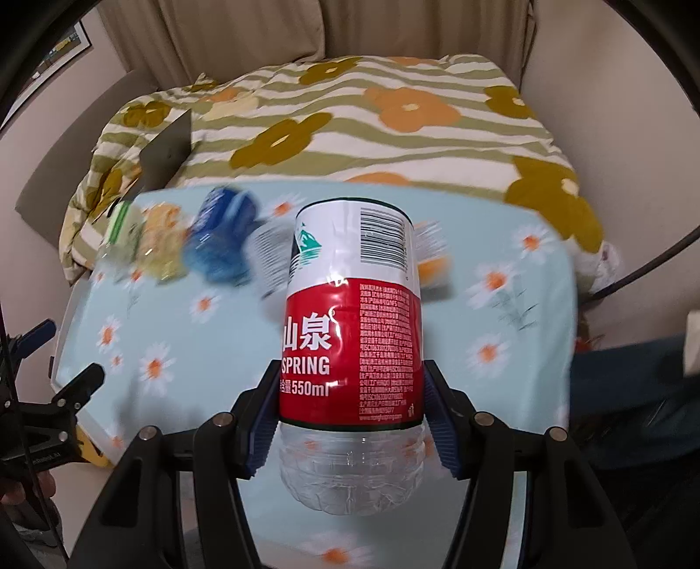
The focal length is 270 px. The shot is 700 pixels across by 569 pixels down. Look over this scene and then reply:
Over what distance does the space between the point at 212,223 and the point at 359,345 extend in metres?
0.212

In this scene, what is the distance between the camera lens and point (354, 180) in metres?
0.462

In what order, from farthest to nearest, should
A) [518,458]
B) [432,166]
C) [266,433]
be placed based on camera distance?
[432,166] > [266,433] > [518,458]

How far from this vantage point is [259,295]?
7.86 inches

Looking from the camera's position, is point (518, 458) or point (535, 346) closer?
point (518, 458)

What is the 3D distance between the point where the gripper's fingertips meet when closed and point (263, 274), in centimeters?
11.3

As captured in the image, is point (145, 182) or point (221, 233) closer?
point (221, 233)

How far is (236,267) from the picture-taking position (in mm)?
251

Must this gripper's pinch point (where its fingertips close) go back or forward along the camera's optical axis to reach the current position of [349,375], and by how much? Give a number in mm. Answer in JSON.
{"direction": "back", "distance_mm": 41}

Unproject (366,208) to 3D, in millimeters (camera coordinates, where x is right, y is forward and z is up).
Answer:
(7, 109, 38)

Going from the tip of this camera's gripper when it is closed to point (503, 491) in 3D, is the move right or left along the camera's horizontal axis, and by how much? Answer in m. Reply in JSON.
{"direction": "right", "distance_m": 0.036}

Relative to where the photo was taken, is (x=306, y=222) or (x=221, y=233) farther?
(x=221, y=233)

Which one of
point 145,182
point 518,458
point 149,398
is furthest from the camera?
point 145,182

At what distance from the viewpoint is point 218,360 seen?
0.779ft

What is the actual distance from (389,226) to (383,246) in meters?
0.012

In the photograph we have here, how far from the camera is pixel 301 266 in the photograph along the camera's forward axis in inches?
4.16

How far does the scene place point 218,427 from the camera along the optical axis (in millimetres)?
69

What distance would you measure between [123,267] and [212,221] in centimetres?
22.4

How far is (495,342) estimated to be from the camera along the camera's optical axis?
21.5 cm

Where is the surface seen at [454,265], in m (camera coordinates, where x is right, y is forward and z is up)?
(0.101, 0.247, 0.031)

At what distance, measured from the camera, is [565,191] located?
0.339 m

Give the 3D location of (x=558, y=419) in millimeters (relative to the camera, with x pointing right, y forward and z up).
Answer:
(153, 139, -90)

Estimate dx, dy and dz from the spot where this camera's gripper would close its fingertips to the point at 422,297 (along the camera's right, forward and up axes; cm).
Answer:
(6.4, 10.9, 3.7)

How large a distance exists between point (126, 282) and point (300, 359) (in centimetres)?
37.6

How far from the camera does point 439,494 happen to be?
6.70 inches

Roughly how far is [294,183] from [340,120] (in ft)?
1.404

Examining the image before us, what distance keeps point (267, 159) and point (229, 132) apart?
0.994 feet
